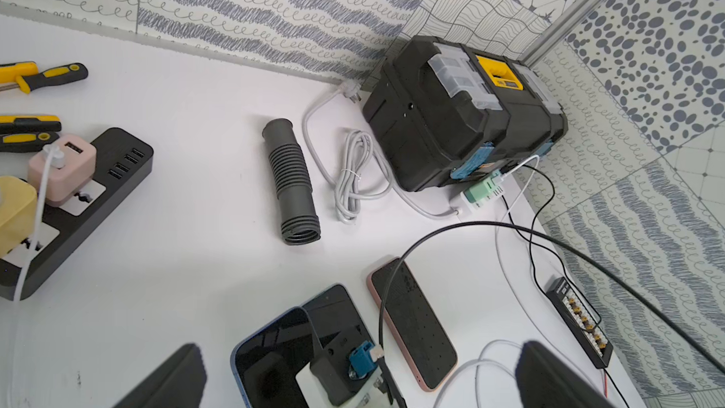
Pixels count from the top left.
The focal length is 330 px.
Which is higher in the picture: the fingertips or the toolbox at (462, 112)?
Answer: The toolbox at (462, 112).
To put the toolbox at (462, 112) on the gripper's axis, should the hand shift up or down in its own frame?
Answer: Down.
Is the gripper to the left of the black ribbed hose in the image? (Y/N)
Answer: N.
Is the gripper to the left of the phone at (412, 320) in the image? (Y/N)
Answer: Y.
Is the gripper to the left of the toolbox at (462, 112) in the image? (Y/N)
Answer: Y.
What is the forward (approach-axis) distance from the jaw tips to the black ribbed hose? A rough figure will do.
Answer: 0.33 metres.
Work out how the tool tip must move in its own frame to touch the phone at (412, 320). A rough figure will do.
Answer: Right by 0.07 metres; down by 0.27 metres; forward by 0.24 metres.
